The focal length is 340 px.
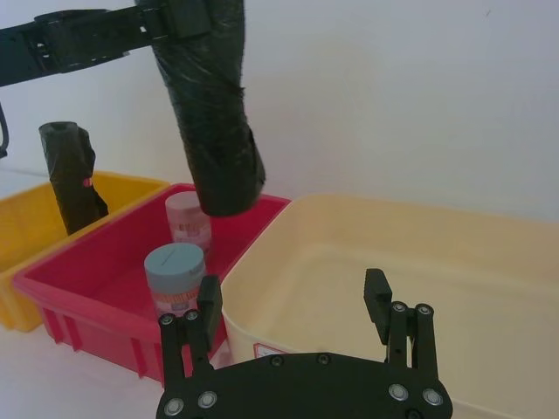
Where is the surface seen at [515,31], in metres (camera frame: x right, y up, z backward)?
(0.240, 0.182, -0.348)

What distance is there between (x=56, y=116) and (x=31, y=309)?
1.480 ft

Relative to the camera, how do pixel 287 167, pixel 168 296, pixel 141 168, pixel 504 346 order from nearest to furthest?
pixel 168 296
pixel 504 346
pixel 287 167
pixel 141 168

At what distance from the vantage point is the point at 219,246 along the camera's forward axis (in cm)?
45.7

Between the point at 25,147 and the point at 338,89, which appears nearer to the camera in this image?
the point at 338,89

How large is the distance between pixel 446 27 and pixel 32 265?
472mm

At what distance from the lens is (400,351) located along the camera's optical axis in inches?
5.28

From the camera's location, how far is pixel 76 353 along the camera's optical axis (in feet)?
1.000

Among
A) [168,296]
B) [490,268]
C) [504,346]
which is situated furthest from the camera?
[490,268]

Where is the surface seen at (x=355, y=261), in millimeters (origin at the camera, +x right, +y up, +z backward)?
(93, -65, -431)

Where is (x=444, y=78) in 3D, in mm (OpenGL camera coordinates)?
(184, 148, -384)

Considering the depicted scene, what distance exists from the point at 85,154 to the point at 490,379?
488 mm

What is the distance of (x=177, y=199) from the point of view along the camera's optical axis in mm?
400

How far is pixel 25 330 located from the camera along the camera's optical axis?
12.73 inches

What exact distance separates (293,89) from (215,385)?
41.8 centimetres

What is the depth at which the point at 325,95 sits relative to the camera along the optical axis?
0.449 meters

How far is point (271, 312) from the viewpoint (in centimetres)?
35.3

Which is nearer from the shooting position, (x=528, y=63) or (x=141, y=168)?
(x=528, y=63)

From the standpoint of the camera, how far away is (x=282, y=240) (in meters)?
0.388

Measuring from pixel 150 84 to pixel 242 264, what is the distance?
1.268 feet

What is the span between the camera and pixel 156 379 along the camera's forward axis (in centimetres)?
28.1

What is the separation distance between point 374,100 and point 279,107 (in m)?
0.131

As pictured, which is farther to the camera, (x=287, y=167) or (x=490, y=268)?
(x=287, y=167)
